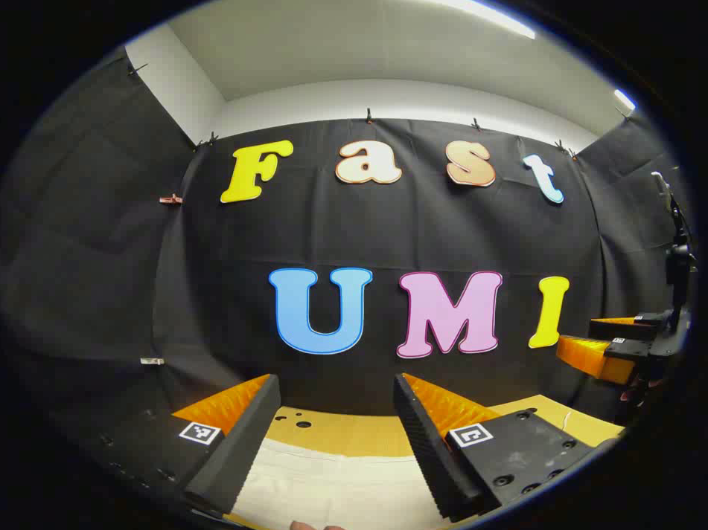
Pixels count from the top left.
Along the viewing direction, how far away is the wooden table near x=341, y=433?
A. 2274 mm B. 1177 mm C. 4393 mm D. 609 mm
D
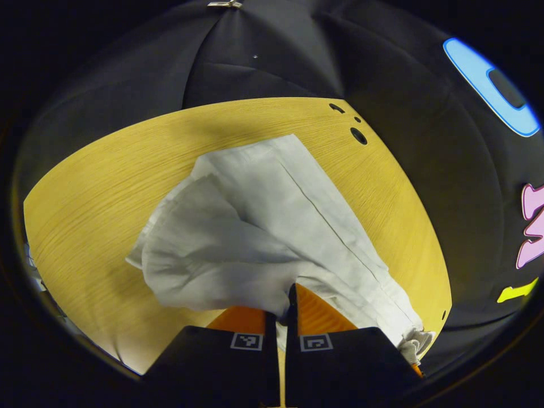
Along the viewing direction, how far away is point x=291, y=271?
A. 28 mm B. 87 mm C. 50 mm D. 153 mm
D
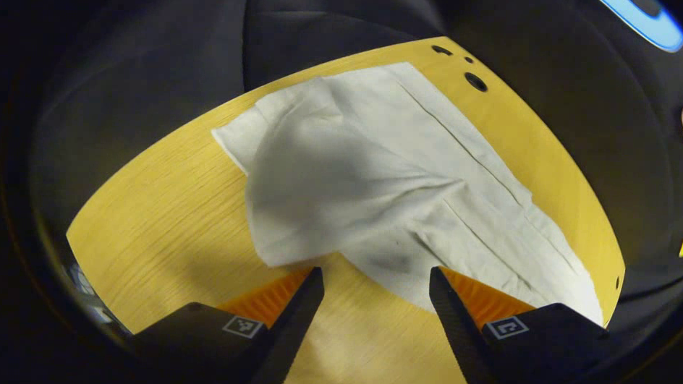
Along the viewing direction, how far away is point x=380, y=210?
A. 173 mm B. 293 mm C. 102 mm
A
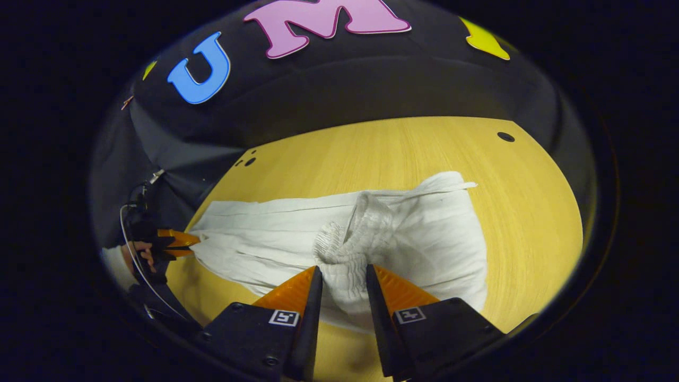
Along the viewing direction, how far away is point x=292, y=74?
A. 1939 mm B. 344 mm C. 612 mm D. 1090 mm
B
